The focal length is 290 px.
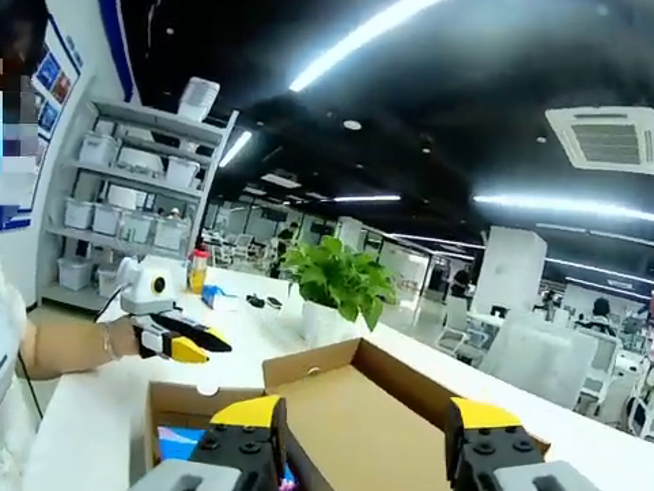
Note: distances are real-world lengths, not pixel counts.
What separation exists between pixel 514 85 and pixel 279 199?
4.625m

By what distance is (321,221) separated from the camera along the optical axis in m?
5.576

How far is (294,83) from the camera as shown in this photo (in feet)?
8.711

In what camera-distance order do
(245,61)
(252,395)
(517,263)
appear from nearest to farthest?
(252,395)
(245,61)
(517,263)

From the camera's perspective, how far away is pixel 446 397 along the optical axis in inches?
10.09

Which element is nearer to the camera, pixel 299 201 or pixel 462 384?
pixel 462 384

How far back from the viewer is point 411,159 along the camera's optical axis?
12.084 feet

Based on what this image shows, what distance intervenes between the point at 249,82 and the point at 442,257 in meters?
4.080

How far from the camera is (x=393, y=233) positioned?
513.9 centimetres

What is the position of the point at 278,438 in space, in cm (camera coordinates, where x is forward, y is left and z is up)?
(7.8, 1.8, -6.3)

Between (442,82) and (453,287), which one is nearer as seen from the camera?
(442,82)

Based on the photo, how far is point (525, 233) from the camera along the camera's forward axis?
419.7 cm

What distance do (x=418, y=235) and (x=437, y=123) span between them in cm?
260.6

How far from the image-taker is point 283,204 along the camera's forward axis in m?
5.611

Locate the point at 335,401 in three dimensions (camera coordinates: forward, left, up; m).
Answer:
(0.310, -0.007, -0.188)

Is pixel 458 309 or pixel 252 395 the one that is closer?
pixel 252 395

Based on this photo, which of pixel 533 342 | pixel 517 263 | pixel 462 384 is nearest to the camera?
pixel 462 384

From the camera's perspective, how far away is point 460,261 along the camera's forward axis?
182.20 inches

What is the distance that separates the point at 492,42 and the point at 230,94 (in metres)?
3.086

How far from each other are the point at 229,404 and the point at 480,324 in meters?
3.437

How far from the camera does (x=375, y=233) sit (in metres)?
5.258

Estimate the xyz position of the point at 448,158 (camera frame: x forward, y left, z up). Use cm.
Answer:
(326.7, -148.5, 112.2)

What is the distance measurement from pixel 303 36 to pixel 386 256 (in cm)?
390.8
